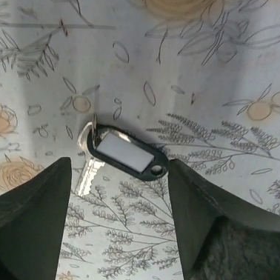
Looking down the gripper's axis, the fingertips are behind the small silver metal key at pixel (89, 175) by 0.6 centimetres.
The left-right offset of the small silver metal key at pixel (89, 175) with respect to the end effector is 1.7 centimetres left.
